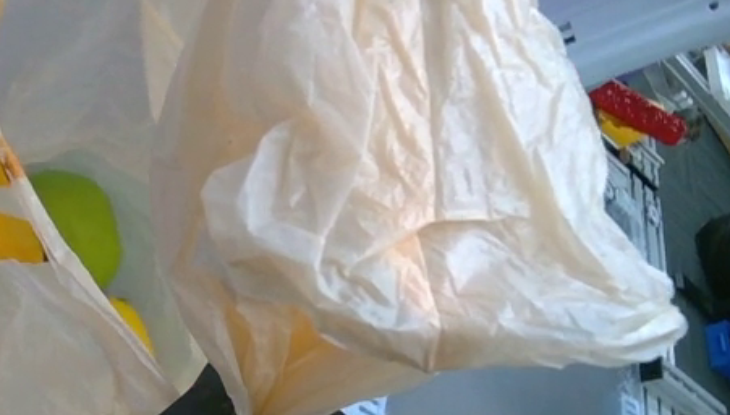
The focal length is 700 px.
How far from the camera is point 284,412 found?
0.09 metres

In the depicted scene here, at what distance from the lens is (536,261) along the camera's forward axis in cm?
8.3

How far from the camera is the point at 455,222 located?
0.273ft

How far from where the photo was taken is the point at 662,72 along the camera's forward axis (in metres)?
1.22

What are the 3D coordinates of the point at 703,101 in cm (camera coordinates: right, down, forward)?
(61.7, -19.2, 140.3)

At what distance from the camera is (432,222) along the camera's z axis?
8.3 cm

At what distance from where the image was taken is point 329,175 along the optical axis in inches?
3.17

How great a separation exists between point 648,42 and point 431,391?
0.31m

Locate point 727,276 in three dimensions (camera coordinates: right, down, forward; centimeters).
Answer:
(161.6, 32.0, 338.5)

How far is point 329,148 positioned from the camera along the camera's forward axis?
0.264 feet

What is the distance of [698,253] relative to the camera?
346.1 cm

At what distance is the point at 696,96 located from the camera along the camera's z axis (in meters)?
1.40

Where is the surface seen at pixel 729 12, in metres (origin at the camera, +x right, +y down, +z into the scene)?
(0.229, -0.123, 0.490)
